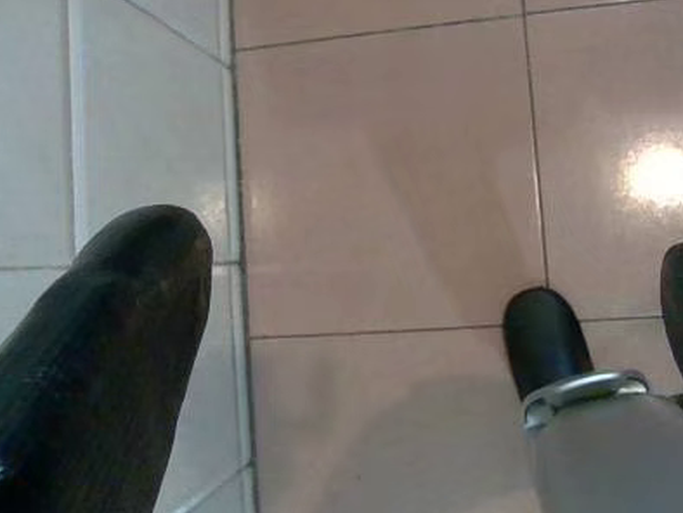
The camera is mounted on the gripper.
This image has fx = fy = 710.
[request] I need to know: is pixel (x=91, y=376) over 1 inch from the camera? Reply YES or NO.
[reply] YES.
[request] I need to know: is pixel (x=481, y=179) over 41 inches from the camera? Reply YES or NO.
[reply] NO.
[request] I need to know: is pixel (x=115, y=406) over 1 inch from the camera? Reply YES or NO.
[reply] YES.
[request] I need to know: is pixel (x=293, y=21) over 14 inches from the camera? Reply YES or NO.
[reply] YES.
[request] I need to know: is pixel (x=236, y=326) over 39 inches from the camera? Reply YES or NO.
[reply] NO.
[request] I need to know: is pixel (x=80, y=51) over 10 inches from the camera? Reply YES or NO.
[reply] YES.
